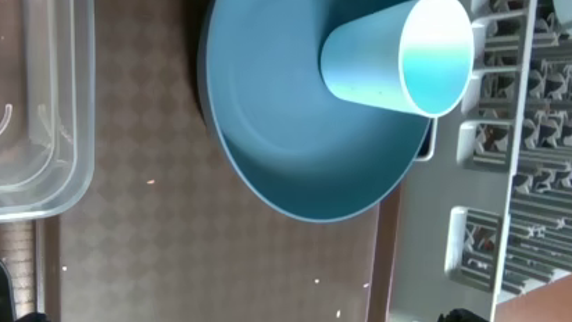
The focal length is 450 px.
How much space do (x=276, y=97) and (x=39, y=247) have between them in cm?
18.5

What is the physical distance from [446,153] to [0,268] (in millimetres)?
335

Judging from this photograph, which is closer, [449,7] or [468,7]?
[449,7]

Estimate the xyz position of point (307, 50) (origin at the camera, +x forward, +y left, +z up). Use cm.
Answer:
(34.0, -1.5, 8.2)

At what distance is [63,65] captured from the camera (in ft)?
0.568

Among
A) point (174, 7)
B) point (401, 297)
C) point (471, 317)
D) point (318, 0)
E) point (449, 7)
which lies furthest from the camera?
point (401, 297)

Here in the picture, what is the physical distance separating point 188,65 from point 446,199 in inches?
9.48

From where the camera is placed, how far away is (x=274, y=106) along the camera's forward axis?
0.328m

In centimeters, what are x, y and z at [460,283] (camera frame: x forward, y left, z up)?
(38.5, -14.4, -10.2)

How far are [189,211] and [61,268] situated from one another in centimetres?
8.7

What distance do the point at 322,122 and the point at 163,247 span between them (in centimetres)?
15.5

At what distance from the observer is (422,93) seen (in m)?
0.322

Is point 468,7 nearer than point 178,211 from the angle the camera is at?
No

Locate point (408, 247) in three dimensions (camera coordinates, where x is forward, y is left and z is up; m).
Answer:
(0.418, -0.110, -0.079)

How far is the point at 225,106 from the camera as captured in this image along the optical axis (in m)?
0.299

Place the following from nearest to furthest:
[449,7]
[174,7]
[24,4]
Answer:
[24,4]
[174,7]
[449,7]

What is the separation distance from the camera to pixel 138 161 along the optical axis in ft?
0.895

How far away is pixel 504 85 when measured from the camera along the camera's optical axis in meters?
0.358

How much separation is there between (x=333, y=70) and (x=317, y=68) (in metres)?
0.020

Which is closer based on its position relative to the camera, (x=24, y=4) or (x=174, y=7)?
(x=24, y=4)

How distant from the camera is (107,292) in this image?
27.1 cm

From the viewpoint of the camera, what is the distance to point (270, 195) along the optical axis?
295 millimetres

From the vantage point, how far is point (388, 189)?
343 mm
